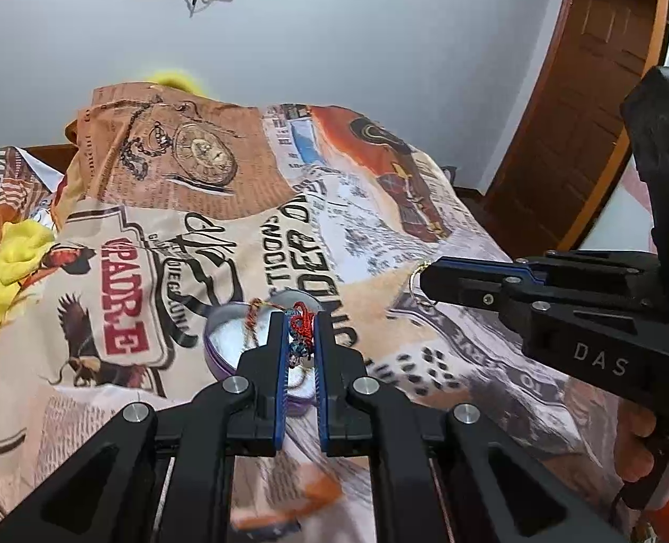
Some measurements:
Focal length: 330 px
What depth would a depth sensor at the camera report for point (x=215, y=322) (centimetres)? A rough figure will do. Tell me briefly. Estimated at 23 cm.
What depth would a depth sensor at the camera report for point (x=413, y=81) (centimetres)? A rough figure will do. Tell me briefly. Estimated at 141 cm.
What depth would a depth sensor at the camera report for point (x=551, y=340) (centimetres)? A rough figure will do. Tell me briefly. Estimated at 8 cm.
